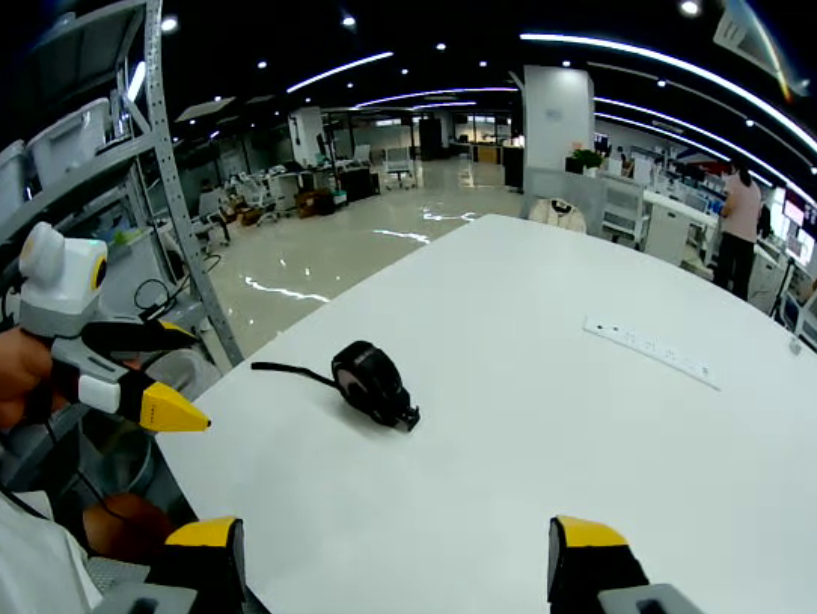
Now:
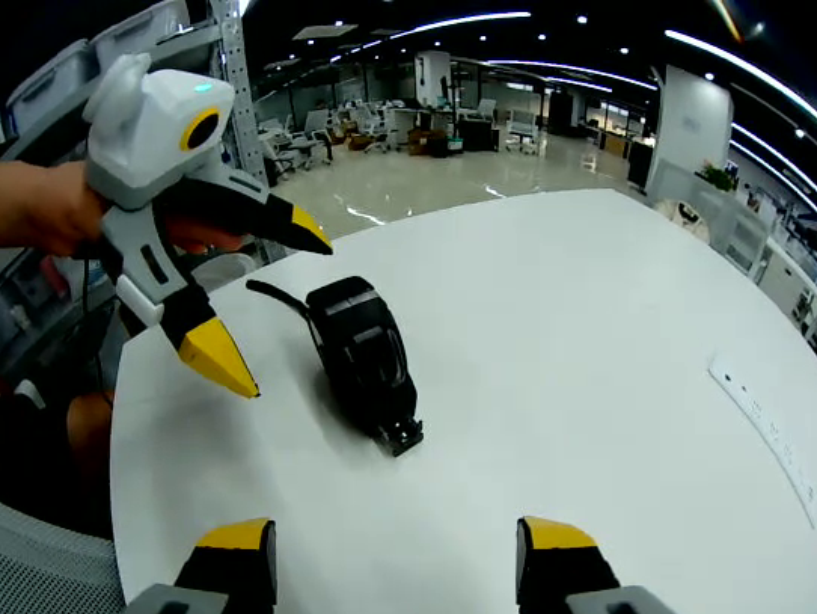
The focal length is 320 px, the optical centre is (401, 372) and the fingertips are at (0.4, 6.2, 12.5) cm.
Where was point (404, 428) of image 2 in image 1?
[408, 414]
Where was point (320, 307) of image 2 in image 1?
[349, 361]
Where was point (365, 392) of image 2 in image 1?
[385, 402]
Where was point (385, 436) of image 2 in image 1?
[401, 422]
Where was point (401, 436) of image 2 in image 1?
[409, 419]
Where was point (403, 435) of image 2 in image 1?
[409, 418]
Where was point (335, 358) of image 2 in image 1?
[366, 388]
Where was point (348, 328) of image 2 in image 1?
[372, 367]
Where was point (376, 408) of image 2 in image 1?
[389, 409]
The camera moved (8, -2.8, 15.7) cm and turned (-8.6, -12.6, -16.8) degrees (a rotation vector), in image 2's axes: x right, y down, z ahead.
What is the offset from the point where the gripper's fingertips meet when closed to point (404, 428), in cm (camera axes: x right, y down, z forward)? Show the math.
In image 1: (408, 414)
Lens distortion: small
With the camera's turn undone = (408, 414) rotated by (8.6, 12.6, 16.8) degrees = (473, 377)
Shift in x = 473 − 404 = 69 px
Pixels from centre = 473 − 401 = 72 px
Depth = (focal length × move right − pixels from centre × move ahead) ÷ shift = (320 × 8 − 72 × 15.7) ÷ 69 = (2560 − 1130.4) ÷ 69 = 1429.6 ÷ 69 = 20.7 cm
Right of the camera = (x − centre x) × depth ÷ focal length = (404 − 401) × 20.7 ÷ 320 = 0.2 cm
Down from the camera = (y − centre y) × depth ÷ focal length = (428 − 372) × 20.7 ÷ 320 = 3.6 cm
Offset = (right, down, depth) − fingertips = (0.2, 3.6, 20.7) − (0.4, 6.2, 12.5) = (-0.2, -2.6, 8.2) cm
Between the fingers? no
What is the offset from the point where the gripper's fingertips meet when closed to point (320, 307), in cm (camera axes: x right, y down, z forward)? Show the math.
In image 1: (349, 361)
Lens distortion: small
With the camera's turn undone = (349, 361) rotated by (8.6, 12.6, 16.8) degrees = (431, 309)
Shift in x = 431 − 320 = 111 px
Pixels from centre = 431 − 401 = 30 px
Depth = (focal length × move right − pixels from centre × move ahead) ÷ shift = (320 × 8 − 30 × 15.7) ÷ 111 = (2560 − 471) ÷ 111 = 2089 ÷ 111 = 18.8 cm
Right of the camera ≈ -4.9 cm
Down from the camera ≈ -4.0 cm
Offset = (right, down, depth) − fingertips = (-4.9, -4.0, 18.8) − (0.4, 6.2, 12.5) = (-5.3, -10.2, 6.3) cm
Between the fingers? no
